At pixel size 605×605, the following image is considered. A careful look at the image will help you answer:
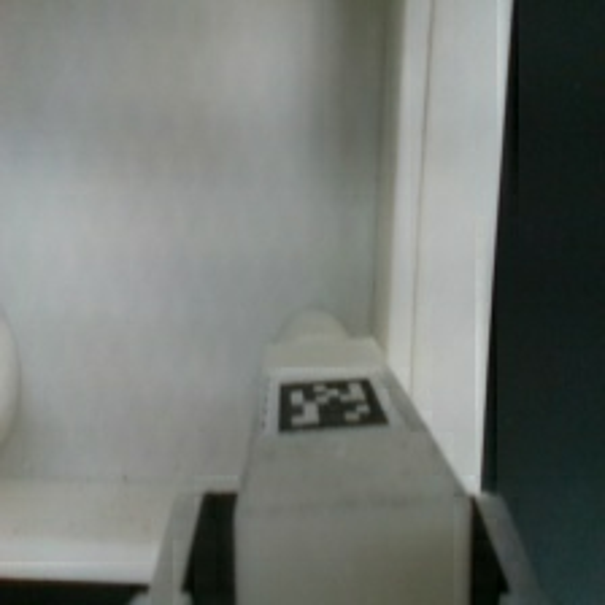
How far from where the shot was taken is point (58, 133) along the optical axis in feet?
0.462

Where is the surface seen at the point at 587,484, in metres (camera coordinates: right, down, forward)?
(0.102, 0.038, 0.155)

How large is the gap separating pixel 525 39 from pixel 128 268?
13.9 centimetres

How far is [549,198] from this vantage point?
0.145 metres

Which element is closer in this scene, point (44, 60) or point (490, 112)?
point (490, 112)

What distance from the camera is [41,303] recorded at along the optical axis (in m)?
0.146

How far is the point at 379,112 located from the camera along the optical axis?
14.0 centimetres

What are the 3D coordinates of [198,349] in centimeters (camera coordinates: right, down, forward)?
(-3.7, 1.0, 14.7)

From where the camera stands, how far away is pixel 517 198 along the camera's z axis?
0.145 m

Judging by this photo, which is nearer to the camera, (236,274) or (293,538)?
(293,538)

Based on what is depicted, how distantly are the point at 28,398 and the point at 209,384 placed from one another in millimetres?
63

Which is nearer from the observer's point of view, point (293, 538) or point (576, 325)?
point (293, 538)

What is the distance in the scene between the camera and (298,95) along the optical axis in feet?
0.460

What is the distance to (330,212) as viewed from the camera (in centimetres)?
14.3

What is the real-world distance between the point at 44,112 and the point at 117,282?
0.038m

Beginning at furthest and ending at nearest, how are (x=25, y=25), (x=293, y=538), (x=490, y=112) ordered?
(x=25, y=25)
(x=490, y=112)
(x=293, y=538)

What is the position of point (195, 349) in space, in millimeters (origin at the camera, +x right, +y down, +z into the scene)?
(-38, 10, 147)

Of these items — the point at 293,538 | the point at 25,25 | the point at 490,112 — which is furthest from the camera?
the point at 25,25

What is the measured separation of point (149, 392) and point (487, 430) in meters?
0.119

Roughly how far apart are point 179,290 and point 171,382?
18mm

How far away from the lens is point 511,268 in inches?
5.79

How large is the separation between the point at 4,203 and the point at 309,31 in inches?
4.20

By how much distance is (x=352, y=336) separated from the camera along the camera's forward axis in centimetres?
14.7
